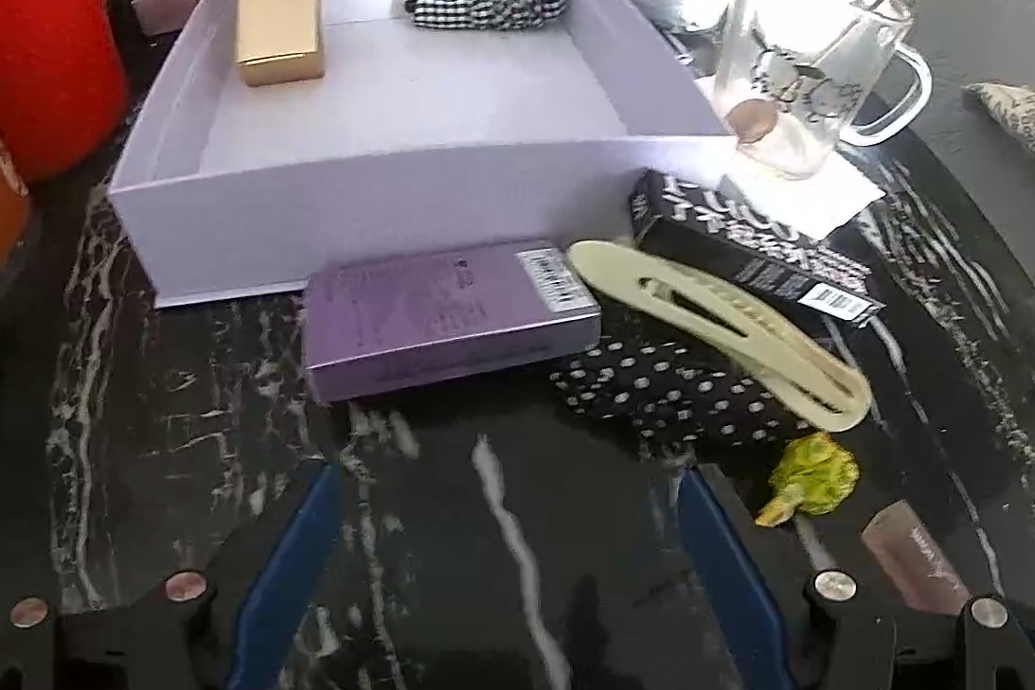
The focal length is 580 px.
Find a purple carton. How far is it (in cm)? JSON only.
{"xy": [409, 321], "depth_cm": 17.5}
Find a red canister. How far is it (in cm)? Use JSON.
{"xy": [62, 52], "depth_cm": 20.2}
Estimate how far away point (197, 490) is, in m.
0.160
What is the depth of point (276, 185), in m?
0.169
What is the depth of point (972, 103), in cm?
37.2
